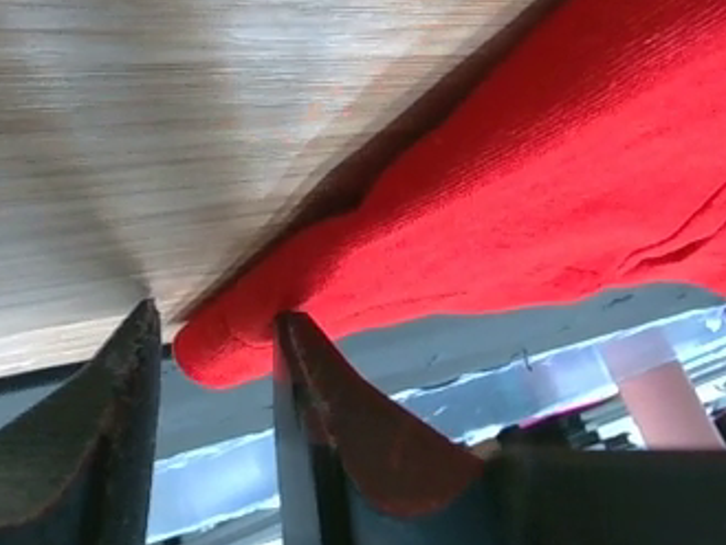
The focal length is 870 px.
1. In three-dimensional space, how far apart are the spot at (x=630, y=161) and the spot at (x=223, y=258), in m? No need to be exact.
approx 0.07 m
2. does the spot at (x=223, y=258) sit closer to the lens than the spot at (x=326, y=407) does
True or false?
False
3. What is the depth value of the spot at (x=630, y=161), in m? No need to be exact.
Estimated at 0.15 m.
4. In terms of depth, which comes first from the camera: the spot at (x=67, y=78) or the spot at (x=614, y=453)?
The closer one is the spot at (x=614, y=453).
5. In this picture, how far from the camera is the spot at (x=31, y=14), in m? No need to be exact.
Approximately 0.06 m.
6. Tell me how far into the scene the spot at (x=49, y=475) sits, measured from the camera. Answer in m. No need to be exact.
The depth is 0.07 m.
